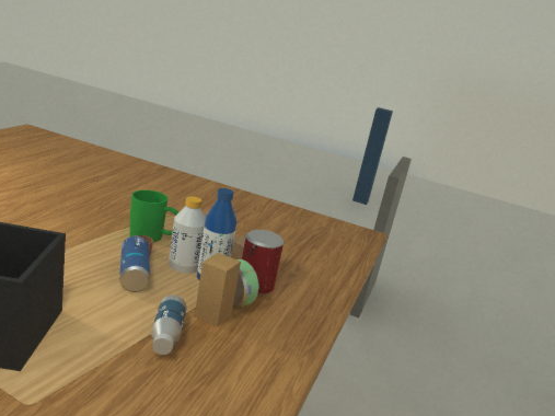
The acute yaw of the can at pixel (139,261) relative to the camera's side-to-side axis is 77°.
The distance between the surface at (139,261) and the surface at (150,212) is 185 mm.
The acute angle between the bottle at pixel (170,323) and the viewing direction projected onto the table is 6°.
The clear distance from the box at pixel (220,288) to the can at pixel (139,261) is 105 mm.
